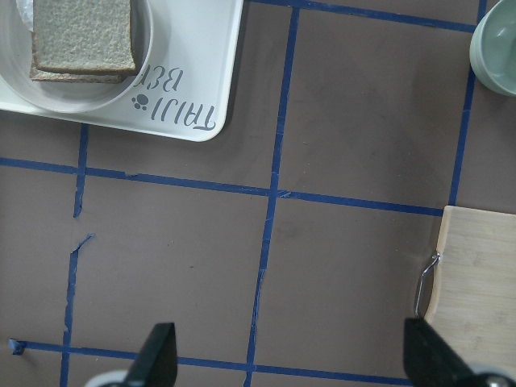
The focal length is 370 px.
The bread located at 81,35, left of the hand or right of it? Left, I think.
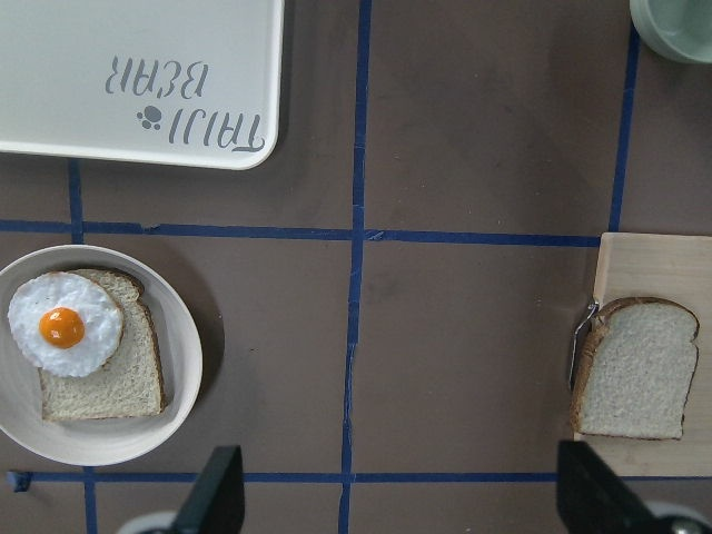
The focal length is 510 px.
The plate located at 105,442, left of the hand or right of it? Left, I think.
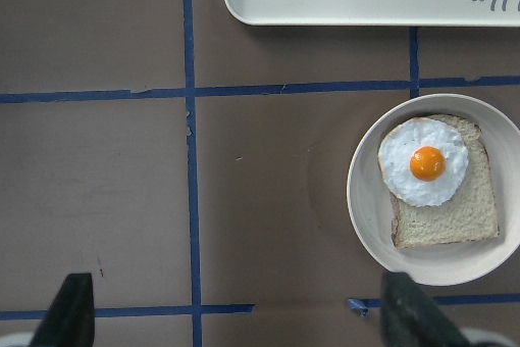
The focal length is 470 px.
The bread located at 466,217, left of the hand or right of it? Right, I think.
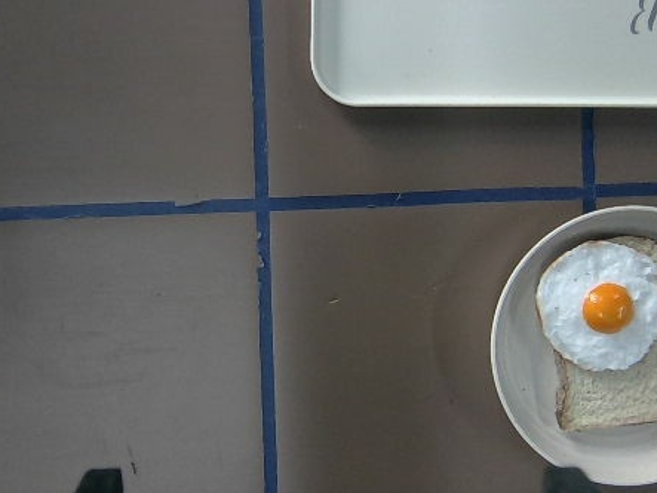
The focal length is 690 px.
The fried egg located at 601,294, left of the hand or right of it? Right, I think.
